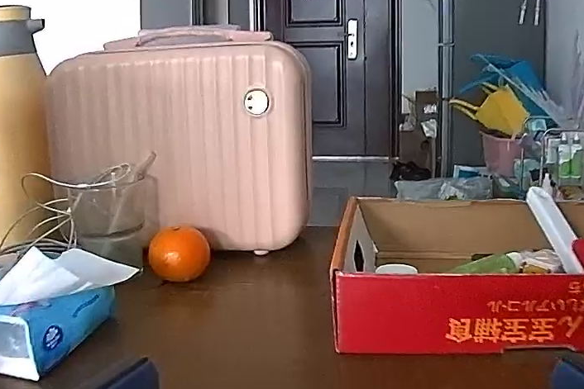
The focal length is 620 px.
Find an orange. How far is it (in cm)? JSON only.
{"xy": [179, 253], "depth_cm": 60.7}
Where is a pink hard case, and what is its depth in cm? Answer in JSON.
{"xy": [187, 142], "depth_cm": 65.3}
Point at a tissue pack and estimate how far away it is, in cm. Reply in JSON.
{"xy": [30, 320], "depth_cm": 41.4}
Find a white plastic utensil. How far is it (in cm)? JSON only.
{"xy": [555, 229], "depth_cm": 59.2}
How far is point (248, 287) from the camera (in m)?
0.611
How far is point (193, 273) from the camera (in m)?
0.618
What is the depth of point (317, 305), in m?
0.569
